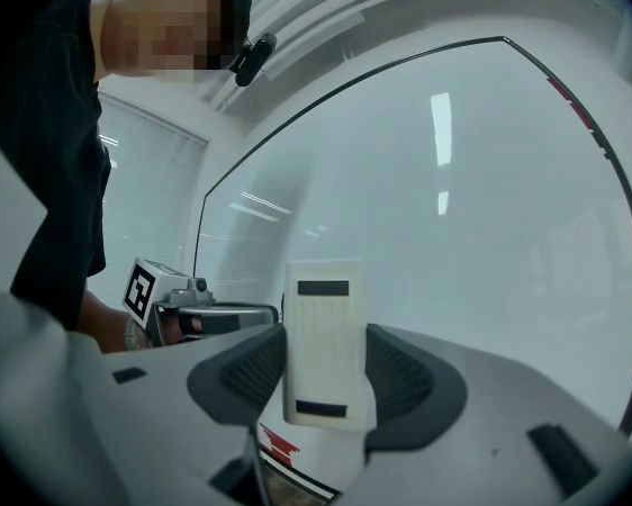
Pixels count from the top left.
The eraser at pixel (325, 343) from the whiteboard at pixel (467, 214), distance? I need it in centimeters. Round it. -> Approximately 22cm.
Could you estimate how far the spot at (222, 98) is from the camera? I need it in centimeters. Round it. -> Approximately 103cm.
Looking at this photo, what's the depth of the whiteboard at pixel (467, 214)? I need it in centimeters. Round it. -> Approximately 16cm.
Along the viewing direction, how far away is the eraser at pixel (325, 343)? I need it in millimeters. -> Approximately 96mm.
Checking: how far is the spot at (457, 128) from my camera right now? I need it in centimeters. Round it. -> Approximately 17cm.
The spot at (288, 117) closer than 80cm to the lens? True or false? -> False.
